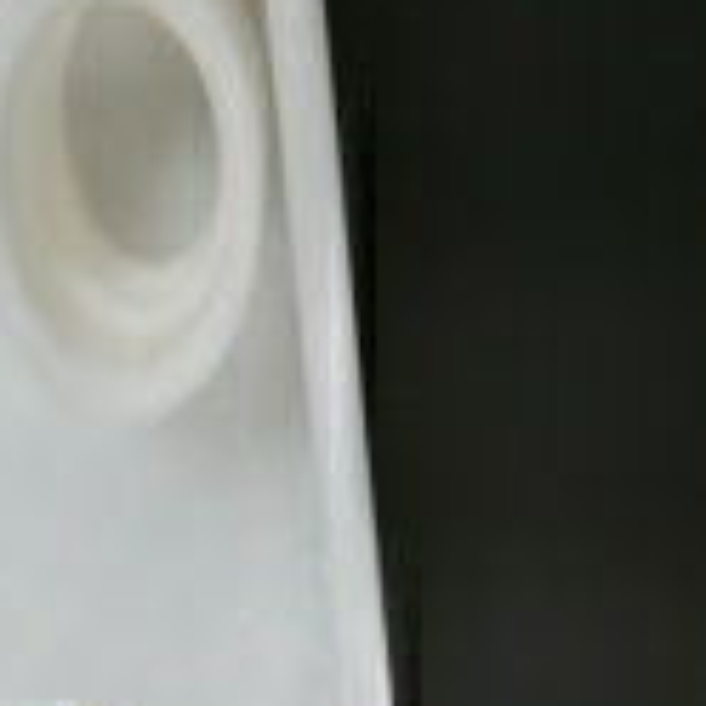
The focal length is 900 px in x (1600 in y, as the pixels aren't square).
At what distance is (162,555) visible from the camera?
144mm

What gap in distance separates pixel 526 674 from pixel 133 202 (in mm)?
78

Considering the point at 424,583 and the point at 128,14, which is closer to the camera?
the point at 128,14

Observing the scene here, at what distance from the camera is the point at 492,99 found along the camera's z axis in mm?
134

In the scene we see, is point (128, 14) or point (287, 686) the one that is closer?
point (128, 14)

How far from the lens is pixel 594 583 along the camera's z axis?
0.151 metres

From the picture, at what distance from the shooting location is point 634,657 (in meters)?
0.154

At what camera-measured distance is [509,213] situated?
138 millimetres

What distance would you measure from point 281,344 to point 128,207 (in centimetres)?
2.5

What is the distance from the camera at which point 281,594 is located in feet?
0.480

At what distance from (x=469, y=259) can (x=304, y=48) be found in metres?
0.031

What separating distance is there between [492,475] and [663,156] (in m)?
0.040

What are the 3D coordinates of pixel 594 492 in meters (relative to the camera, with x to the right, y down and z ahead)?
(0.040, 0.013, 0.148)

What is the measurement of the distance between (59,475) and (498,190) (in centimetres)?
7.1

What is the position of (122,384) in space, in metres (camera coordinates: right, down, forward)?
(-0.033, 0.002, 0.133)

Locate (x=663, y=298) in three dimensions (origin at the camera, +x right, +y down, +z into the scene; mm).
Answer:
(50, -5, 142)

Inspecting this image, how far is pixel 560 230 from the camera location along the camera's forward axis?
0.139m

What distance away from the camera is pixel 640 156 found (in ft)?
0.452

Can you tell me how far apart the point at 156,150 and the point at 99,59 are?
0.010 meters

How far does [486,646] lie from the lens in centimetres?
15.1
